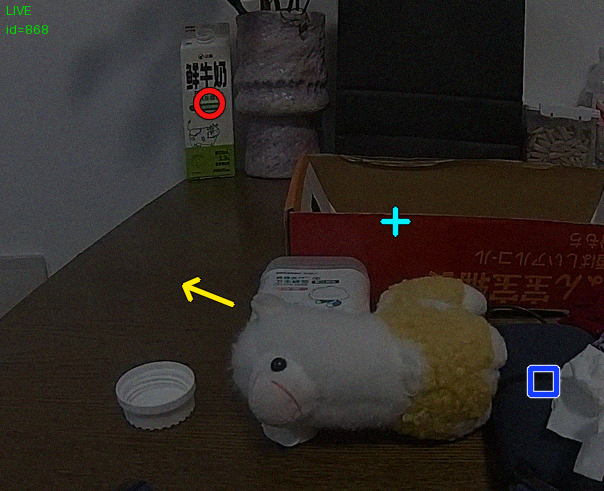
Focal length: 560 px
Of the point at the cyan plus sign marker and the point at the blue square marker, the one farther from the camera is the point at the cyan plus sign marker.
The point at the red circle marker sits 0.82 m from the camera.
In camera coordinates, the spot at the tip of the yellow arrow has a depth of 0.45 m.
